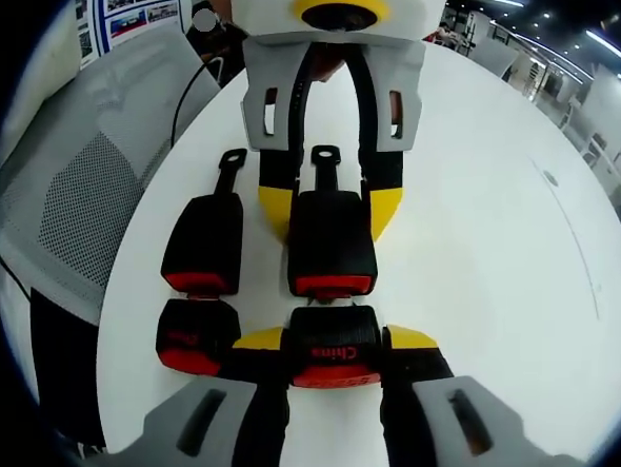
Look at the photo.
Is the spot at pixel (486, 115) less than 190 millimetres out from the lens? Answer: no
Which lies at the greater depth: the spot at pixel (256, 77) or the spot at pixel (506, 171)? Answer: the spot at pixel (506, 171)
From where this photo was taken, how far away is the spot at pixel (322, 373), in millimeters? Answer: 98 millimetres
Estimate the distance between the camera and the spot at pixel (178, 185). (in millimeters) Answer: 209 millimetres
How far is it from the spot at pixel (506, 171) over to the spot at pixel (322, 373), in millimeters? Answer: 315 millimetres
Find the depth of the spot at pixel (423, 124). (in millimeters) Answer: 243 millimetres
